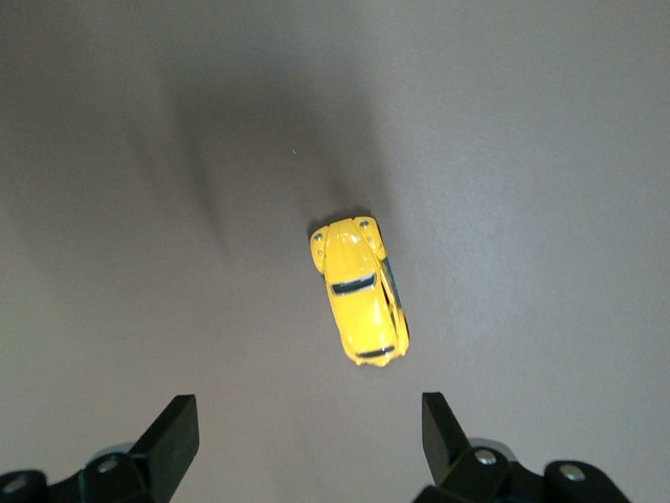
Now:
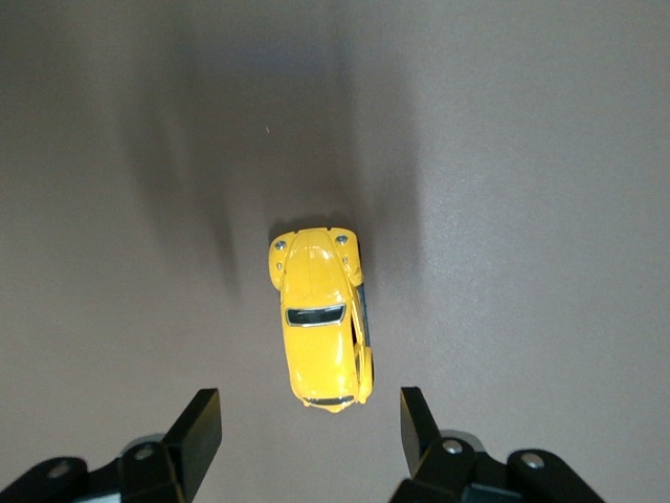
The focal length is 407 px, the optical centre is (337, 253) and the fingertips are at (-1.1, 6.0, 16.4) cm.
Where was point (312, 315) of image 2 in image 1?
[351, 285]
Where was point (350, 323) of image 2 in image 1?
[381, 287]
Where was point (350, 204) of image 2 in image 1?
[366, 198]
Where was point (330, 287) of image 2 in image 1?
[361, 262]
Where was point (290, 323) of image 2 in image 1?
[335, 294]
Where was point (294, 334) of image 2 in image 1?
[340, 303]
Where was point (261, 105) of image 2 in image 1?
[286, 134]
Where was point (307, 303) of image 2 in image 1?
[346, 277]
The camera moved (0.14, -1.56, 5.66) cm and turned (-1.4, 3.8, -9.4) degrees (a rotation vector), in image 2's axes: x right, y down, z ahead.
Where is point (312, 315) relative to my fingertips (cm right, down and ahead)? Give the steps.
Same point in image 1: (351, 285)
Lens distortion: small
Corrected for the turn = (351, 285) rotated by (1.4, -3.8, 9.4) degrees = (320, 275)
Shift in y = 275 - 315 = -40 px
Pixels from centre = 275 - 253 = 22 px
Depth = (focal length * move down - pixels from centre * move ahead) / shift = (407 * (-1.56) - 22 * 5.66) / (-40) = (-634.92 - 124.52) / (-40) = -759.44 / (-40) = 19.0 cm
Right of the camera = (x - centre x) * depth / focal length = (312 - 337) * 19.0 / 407 = -1.2 cm
Down from the camera = (y - centre y) * depth / focal length = (315 - 253) * 19.0 / 407 = 2.9 cm
Offset = (right, down, depth) - fingertips = (-1.2, 2.9, 19.0) - (-1.1, 6.0, 16.4) = (-0.1, -3.1, 2.6) cm
If I closed now, would that point be between the fingertips? no
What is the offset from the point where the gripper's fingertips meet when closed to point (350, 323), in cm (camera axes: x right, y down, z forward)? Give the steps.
Same point in image 1: (381, 287)
Lens distortion: small
Corrected for the turn = (381, 287) rotated by (1.4, -3.8, 9.4) degrees = (349, 281)
Shift in y = 281 - 323 = -42 px
Pixels from centre = 281 - 253 = 28 px
Depth = (focal length * move down - pixels from centre * move ahead) / shift = (407 * (-1.56) - 28 * 5.66) / (-42) = (-634.92 - 158.48) / (-42) = -793.4 / (-42) = 18.9 cm
Right of the camera = (x - centre x) * depth / focal length = (350 - 337) * 18.9 / 407 = 0.6 cm
Down from the camera = (y - centre y) * depth / focal length = (323 - 253) * 18.9 / 407 = 3.3 cm
Offset = (right, down, depth) - fingertips = (0.6, 3.3, 18.9) - (-1.1, 6.0, 16.4) = (1.7, -2.7, 2.5) cm
If I closed now, would that point be between the fingertips? no
